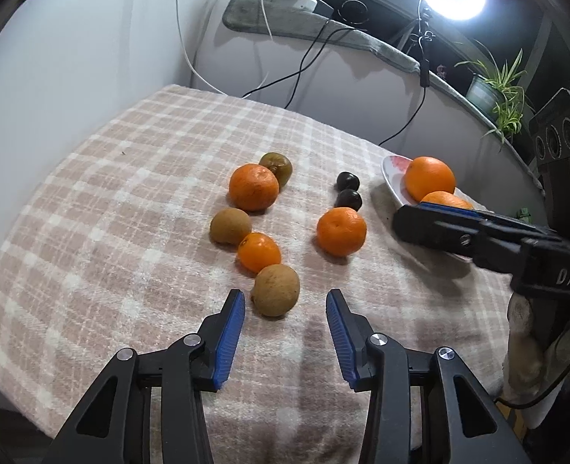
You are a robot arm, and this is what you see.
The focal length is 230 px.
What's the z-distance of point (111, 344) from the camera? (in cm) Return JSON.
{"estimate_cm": 8.9}

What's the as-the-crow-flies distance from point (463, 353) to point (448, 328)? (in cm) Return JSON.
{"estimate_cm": 3.3}

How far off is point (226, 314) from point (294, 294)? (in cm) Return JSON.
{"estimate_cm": 4.3}

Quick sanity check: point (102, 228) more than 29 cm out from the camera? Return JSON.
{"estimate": false}

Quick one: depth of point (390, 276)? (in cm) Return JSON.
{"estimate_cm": 18.3}

